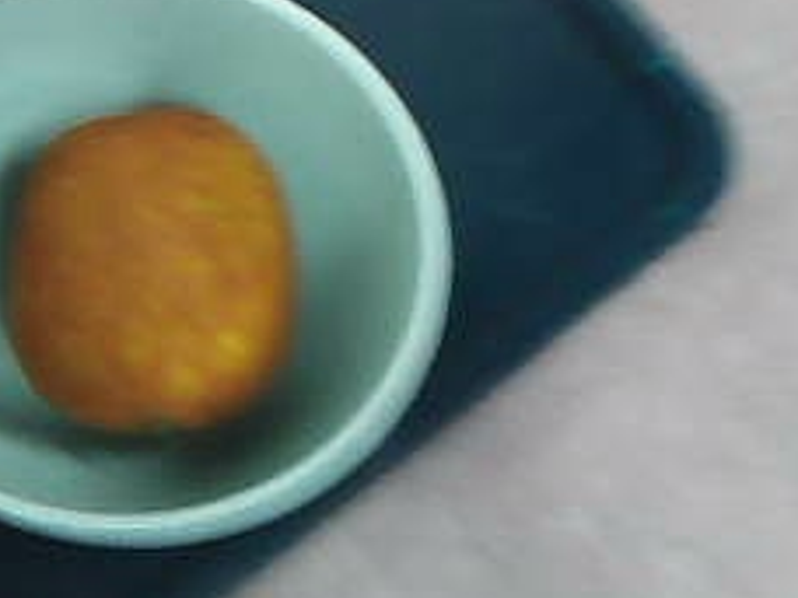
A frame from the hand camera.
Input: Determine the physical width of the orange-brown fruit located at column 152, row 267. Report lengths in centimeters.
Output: 5.9 centimeters.
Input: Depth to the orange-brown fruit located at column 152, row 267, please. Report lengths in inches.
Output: 12.8 inches.
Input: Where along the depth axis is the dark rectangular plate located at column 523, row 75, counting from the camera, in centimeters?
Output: 40.7 centimeters.
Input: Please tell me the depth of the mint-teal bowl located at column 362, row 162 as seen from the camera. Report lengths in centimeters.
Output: 34.4 centimeters.
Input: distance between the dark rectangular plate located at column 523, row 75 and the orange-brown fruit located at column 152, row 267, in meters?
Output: 0.124 meters.
